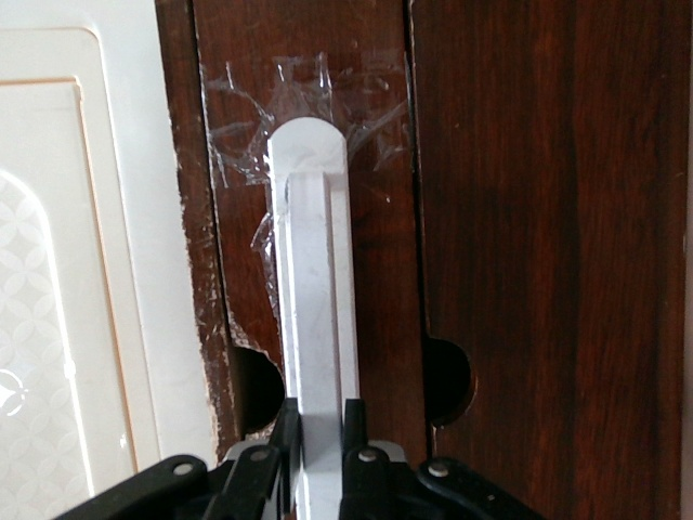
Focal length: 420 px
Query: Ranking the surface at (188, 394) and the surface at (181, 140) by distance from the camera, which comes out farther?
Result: the surface at (188, 394)
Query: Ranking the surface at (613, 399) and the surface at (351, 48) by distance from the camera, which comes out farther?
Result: the surface at (613, 399)
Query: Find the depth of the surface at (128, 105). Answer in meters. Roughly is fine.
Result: 0.17 metres
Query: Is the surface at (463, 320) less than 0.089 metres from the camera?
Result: no
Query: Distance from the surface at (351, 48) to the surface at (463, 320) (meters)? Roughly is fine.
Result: 0.12 metres
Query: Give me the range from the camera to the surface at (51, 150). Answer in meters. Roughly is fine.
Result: 0.17 metres
